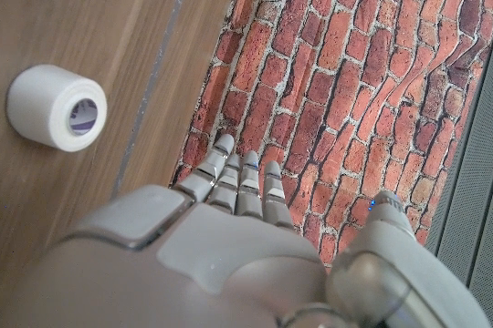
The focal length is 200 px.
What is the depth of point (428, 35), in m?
0.62
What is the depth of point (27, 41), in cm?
12.7
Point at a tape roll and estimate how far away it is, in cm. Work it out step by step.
Pixel: (56, 107)
Opposite edges: (44, 144), (68, 71)
Span in pixels = sqrt((68 - 44)^2 + (144 - 71)^2) = 77 px
True span ≈ 5.0 cm
Depth = focal length * true span / span in pixels = 200 * 5.0 / 77 = 13.0 cm
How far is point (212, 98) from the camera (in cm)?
56.7
